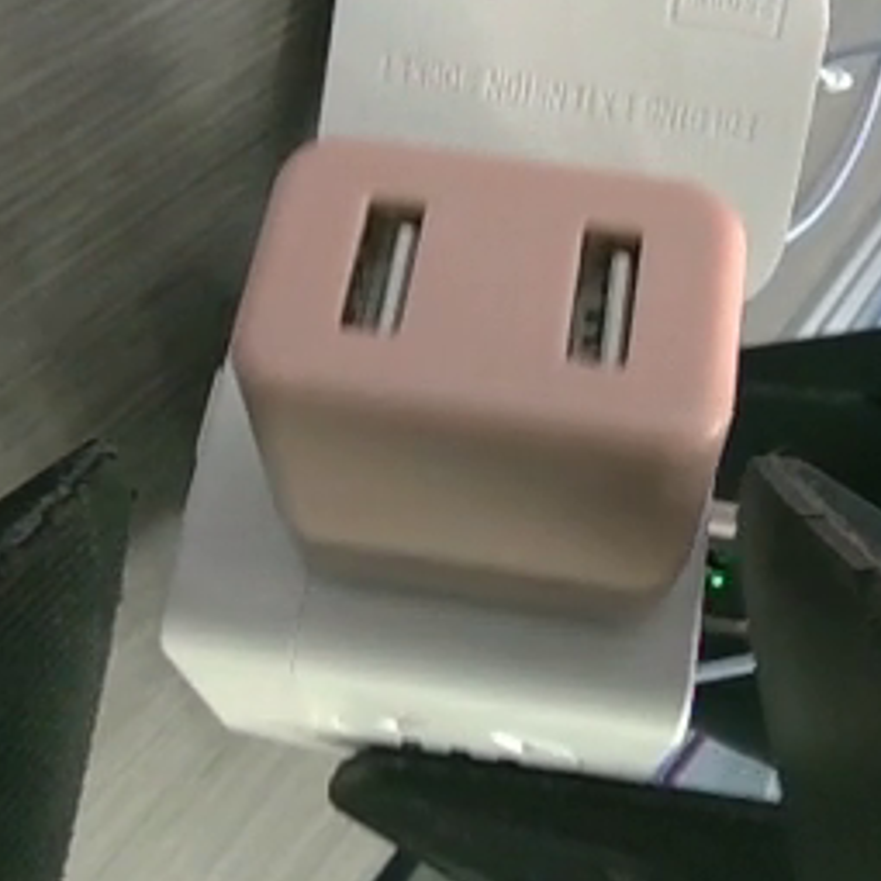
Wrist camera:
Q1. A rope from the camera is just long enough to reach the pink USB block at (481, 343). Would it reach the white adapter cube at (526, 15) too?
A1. no

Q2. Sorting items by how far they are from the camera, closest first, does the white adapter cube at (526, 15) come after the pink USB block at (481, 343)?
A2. yes

